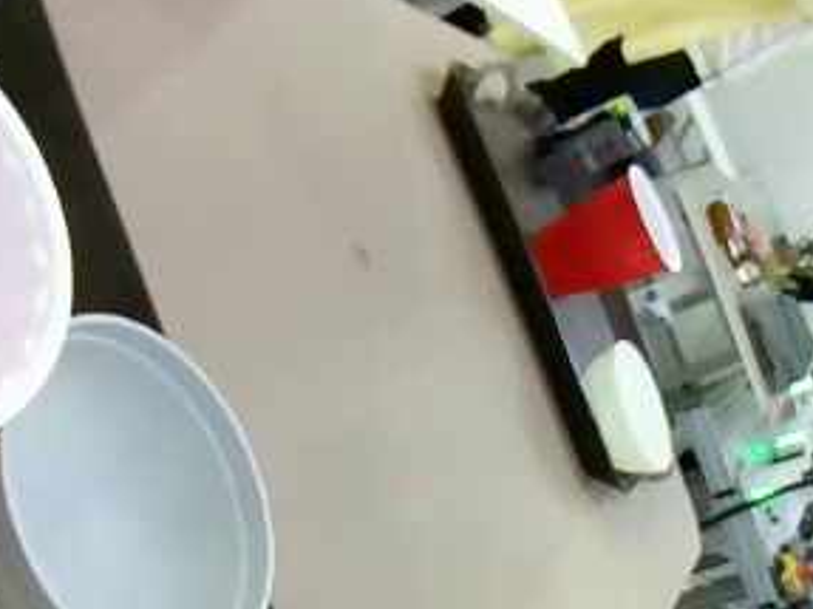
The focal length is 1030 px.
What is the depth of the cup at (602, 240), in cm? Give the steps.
Actual size ~ 8.3 cm
Edges: (587, 199), (619, 286)
Size in the image = sqrt((619 - 587)**2 + (286 - 199)**2) = 93 px
Distance from the camera = focal length * actual size / size in the image = 1030 * 8.3 / 93 = 91.9 cm
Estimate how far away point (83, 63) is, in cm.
41.7
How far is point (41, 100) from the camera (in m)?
0.357
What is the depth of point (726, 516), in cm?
259.9
